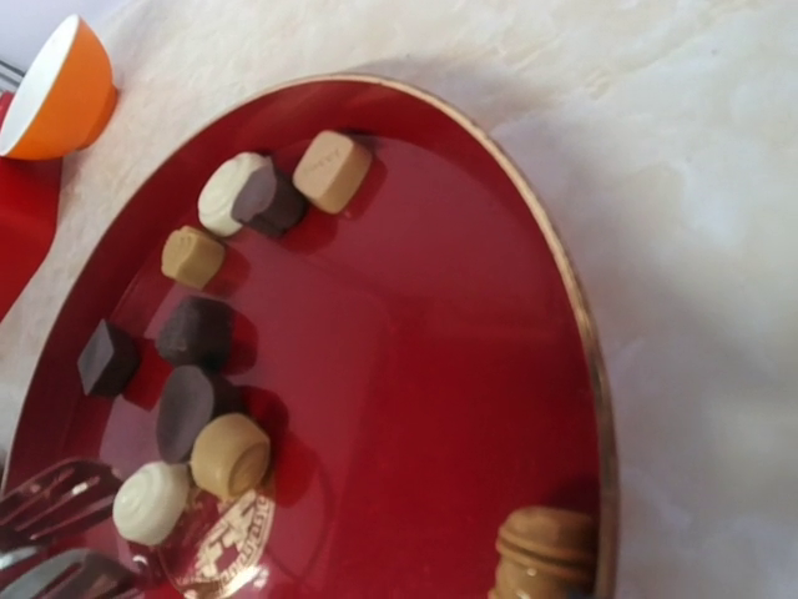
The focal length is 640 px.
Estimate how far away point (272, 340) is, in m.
0.217
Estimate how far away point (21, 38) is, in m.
0.708
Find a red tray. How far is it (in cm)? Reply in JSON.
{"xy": [417, 362], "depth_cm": 17.3}
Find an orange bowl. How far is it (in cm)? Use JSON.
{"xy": [65, 100], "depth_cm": 39.2}
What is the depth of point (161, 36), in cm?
42.9
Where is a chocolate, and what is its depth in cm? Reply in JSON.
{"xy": [109, 358], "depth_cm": 25.8}
